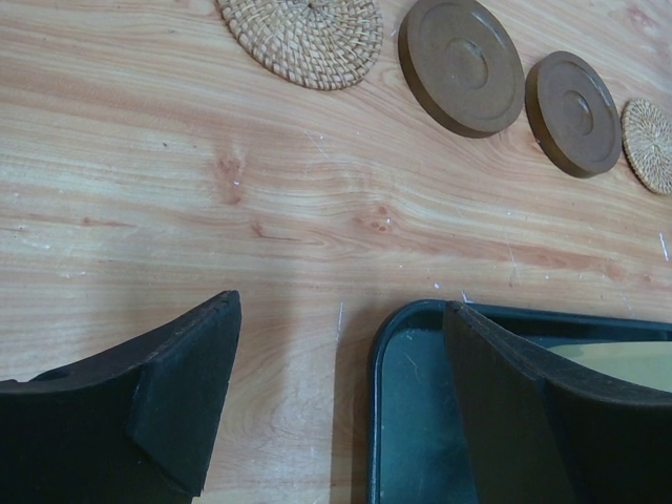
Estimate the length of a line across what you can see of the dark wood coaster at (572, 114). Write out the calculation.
Physical span ~ 10.4 cm
Edge pixels: (545, 59), (601, 172)
Apparent span = sqrt((601 - 545)**2 + (172 - 59)**2) = 126 px
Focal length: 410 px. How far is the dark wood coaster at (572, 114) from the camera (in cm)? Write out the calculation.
Depth = focal length * physical span / apparent span = 410 * 10.4 / 126 = 33.8 cm
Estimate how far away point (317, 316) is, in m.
0.218
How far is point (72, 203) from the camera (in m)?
0.177
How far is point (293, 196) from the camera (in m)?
0.224
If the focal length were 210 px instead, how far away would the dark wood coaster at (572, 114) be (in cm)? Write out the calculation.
Depth = focal length * physical span / apparent span = 210 * 10.4 / 126 = 17.3 cm
